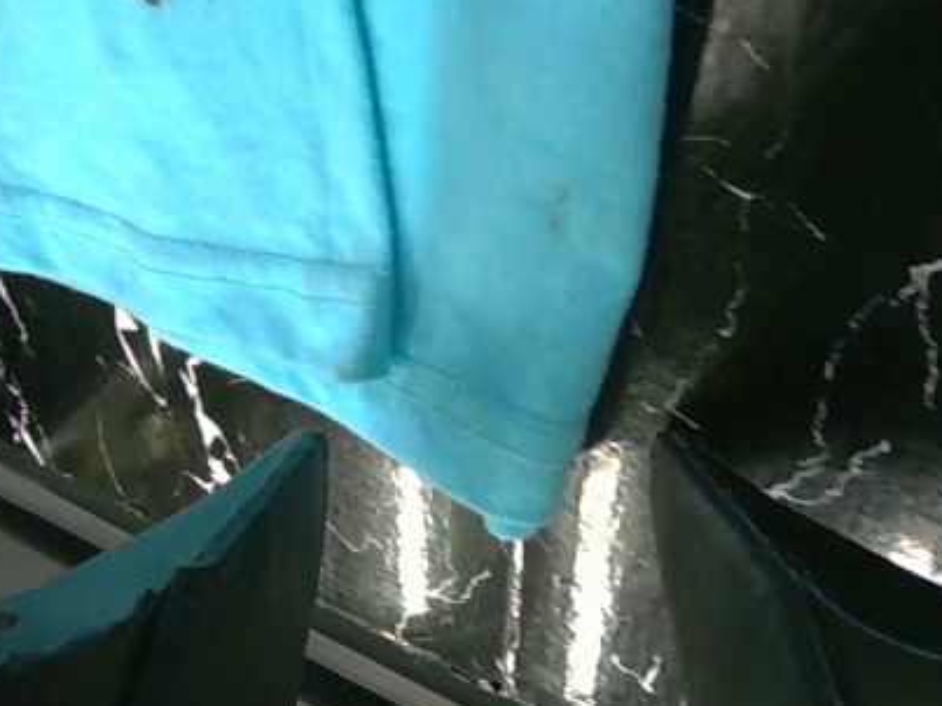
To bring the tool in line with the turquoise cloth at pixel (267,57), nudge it left.
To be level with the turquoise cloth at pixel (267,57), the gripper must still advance 4.7 centimeters.
